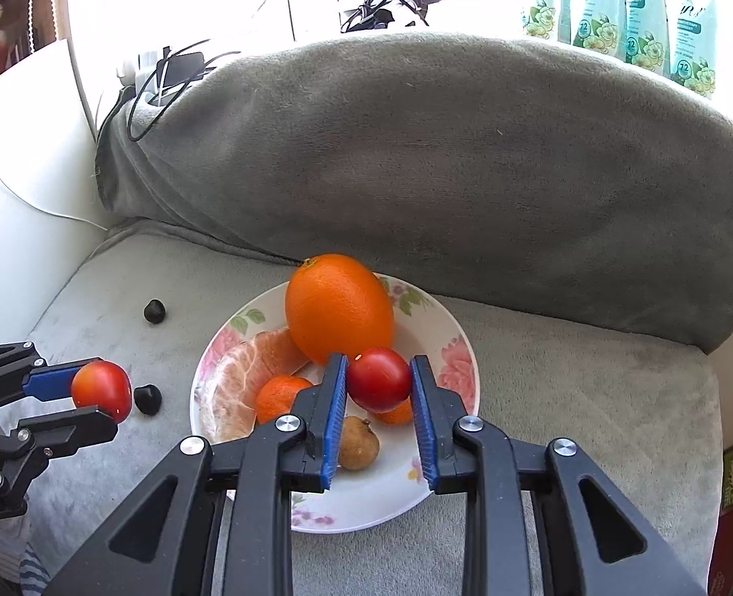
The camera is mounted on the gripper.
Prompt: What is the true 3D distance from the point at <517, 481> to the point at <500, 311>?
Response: I get 195 mm.

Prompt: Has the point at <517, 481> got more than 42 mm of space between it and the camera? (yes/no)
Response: Yes

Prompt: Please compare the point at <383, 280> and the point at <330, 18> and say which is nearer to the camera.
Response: The point at <383, 280>, it seems.

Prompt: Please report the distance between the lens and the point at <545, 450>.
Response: The camera is 70 mm from the point at <545, 450>.

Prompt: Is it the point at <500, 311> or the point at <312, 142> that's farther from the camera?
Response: The point at <500, 311> is more distant.

